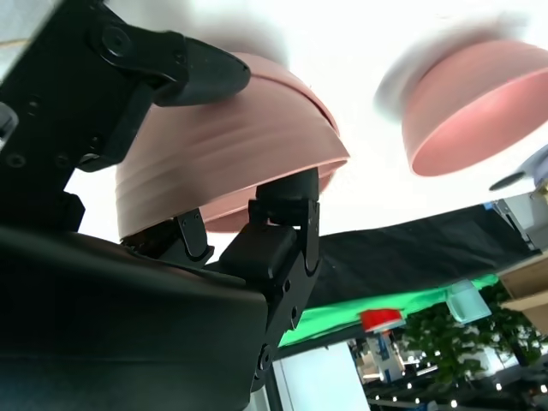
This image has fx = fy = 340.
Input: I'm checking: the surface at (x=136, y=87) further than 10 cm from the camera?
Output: No
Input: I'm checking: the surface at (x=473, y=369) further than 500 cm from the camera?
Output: No
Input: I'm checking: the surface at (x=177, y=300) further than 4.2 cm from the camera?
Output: Yes
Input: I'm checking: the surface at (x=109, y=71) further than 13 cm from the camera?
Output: No
